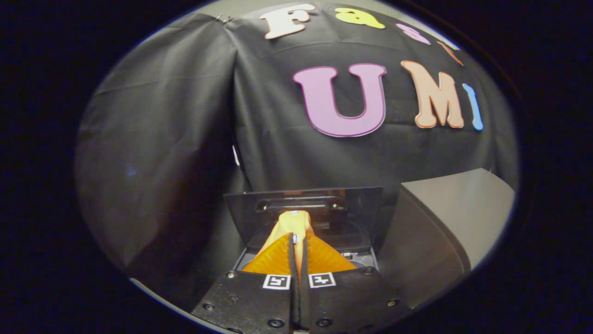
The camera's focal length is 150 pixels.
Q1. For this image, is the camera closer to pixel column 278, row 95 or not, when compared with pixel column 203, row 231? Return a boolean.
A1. false

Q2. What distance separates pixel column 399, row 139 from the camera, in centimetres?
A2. About 43.6 centimeters.

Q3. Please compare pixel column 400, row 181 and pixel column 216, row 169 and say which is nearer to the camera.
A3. The nearer one is pixel column 216, row 169.

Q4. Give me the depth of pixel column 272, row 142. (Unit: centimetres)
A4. 53.2 centimeters, roughly.

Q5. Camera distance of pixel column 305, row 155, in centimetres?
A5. I'd say 53.5 centimeters.

